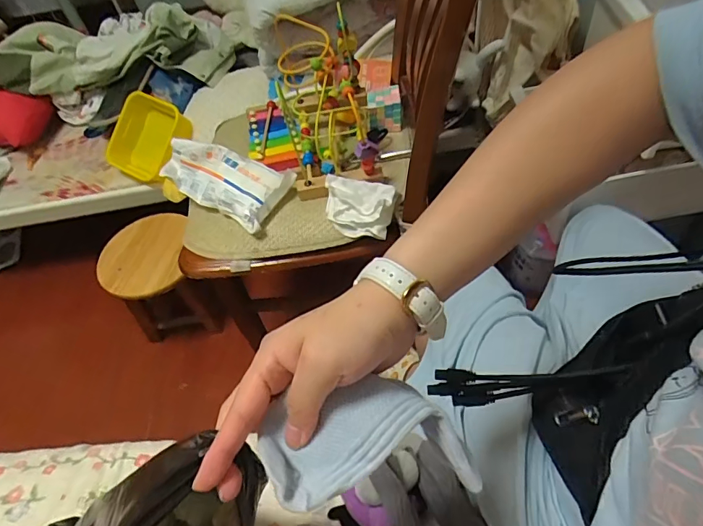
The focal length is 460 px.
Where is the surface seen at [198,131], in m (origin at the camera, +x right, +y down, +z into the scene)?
(-0.386, -0.333, 1.157)

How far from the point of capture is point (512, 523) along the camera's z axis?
0.430 m

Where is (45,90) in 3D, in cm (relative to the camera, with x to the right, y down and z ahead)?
(-83.2, -47.0, 125.0)

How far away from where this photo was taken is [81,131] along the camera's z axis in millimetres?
1323

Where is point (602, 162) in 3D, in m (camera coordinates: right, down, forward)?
(0.143, -0.057, 0.261)

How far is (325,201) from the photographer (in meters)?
0.781

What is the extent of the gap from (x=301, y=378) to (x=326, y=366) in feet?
0.047

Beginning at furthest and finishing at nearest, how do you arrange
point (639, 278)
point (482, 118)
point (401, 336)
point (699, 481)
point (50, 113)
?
point (50, 113), point (482, 118), point (639, 278), point (401, 336), point (699, 481)

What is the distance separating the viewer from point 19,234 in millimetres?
1393

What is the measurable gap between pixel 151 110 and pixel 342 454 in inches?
44.08

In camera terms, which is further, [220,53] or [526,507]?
[220,53]

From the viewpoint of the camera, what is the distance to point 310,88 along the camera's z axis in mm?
808

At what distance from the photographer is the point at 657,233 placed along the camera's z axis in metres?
0.636

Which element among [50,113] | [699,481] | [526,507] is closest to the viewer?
[699,481]

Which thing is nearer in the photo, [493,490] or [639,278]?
[493,490]

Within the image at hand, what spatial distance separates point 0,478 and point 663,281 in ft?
2.944

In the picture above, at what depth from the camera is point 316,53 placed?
28.20 inches

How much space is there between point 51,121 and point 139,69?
317 mm

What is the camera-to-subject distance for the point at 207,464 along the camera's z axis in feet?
0.778

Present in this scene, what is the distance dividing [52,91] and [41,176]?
0.234 meters

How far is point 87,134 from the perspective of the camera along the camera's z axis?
133.6cm

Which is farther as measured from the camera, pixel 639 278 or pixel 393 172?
pixel 393 172

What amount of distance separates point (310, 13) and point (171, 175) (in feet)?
1.571
